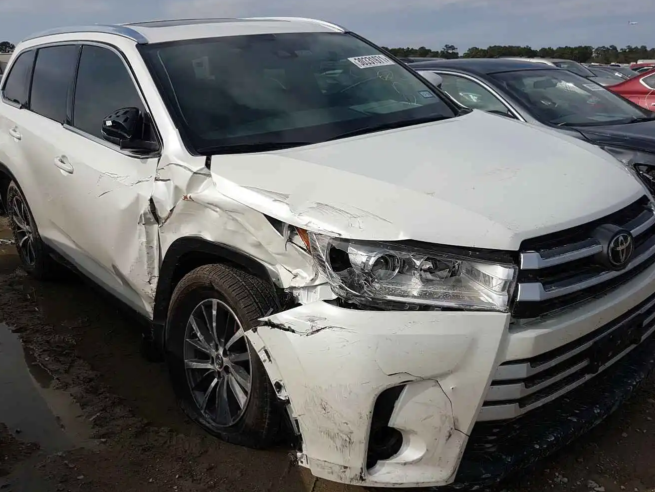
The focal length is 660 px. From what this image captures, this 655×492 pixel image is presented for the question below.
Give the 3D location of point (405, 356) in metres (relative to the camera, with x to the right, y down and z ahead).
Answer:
(0.25, 0.35, 2.09)

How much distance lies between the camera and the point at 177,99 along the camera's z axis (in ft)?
10.2

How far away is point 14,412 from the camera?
3361 mm

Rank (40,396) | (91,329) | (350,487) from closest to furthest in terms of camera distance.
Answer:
(350,487) < (40,396) < (91,329)

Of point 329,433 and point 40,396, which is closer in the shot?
point 329,433

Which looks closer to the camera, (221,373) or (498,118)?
(221,373)

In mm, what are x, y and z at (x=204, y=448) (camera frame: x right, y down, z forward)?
(-552, 907, 2956)

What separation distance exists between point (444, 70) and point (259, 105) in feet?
10.8

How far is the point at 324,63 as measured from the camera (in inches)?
144

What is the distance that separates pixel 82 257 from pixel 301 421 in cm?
223

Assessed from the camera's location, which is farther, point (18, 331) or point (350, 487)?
point (18, 331)

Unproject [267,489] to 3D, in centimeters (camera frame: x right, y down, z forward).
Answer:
(-24, 98, 266)

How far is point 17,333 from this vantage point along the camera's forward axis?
434 centimetres

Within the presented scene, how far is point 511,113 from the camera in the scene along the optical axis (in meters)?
5.29

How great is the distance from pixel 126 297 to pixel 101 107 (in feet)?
3.47

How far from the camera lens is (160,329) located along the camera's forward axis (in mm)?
3128

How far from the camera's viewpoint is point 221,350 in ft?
9.26

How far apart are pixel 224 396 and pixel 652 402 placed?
2023 mm

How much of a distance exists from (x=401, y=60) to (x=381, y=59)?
0.84ft

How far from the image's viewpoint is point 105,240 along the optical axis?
138 inches

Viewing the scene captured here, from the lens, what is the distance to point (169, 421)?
322 cm

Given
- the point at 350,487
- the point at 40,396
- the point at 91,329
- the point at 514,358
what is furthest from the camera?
the point at 91,329

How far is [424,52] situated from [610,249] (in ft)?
115
